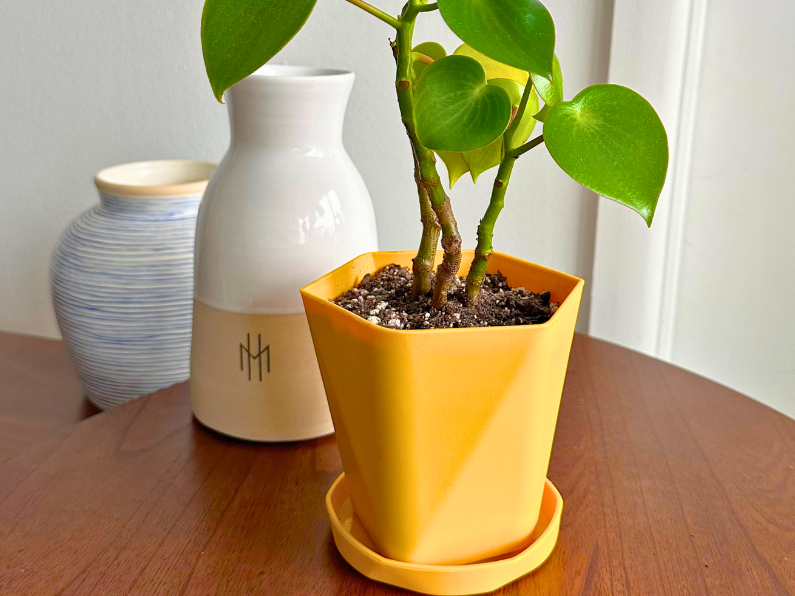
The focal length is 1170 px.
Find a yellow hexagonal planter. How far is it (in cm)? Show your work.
Position in the image: (443, 417)
Edges: (412, 253), (462, 561)
Apparent size = √((462 - 412)² + (561 - 253)²) = 312 px
True size ≈ 13.0 cm
Distance from the camera = focal length · true size / apparent size = 1170 · 13.0 / 312 = 48.8 cm
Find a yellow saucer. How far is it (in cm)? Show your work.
Position in the image: (440, 575)
Edges: (335, 544), (547, 556)
Apparent size = √((547 - 335)² + (556 - 544)²) = 212 px
True size ≈ 9.1 cm
Distance from the camera = focal length · true size / apparent size = 1170 · 9.1 / 212 = 50.2 cm
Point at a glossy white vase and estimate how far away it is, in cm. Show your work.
Position in the image: (273, 252)
Edges: (246, 436), (301, 67)
Apparent size = √((301 - 246)² + (436 - 67)²) = 373 px
True size ≈ 19.1 cm
Distance from the camera = focal length · true size / apparent size = 1170 · 19.1 / 373 = 59.9 cm
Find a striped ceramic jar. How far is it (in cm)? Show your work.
Position in the image: (131, 280)
Edges: (108, 406), (152, 161)
Apparent size = √((152 - 108)² + (406 - 161)²) = 249 px
True size ≈ 16.7 cm
Distance from the camera = focal length · true size / apparent size = 1170 · 16.7 / 249 = 78.5 cm
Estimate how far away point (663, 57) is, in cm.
87.6
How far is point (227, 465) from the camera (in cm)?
59.2
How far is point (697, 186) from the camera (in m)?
0.94
